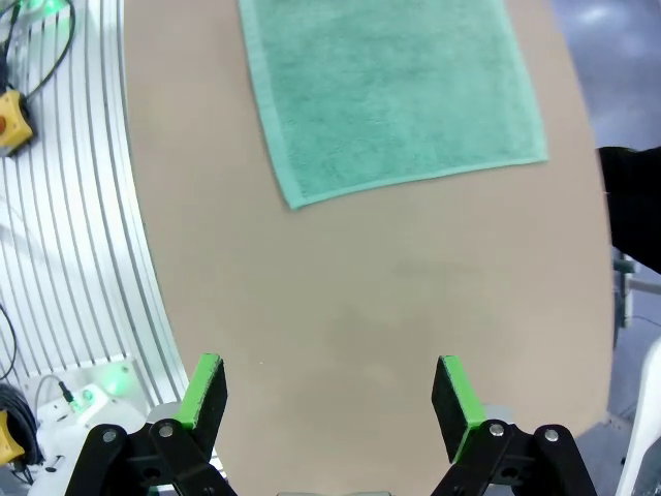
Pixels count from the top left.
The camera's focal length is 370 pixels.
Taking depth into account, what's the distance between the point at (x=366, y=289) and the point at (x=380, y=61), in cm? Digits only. 25.3
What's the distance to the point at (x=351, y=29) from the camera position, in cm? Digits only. 36.6
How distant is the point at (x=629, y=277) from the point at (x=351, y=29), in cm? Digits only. 197.9
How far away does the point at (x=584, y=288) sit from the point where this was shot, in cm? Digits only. 44.8
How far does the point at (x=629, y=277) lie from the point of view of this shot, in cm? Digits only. 152.8
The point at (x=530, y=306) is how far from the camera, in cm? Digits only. 43.0
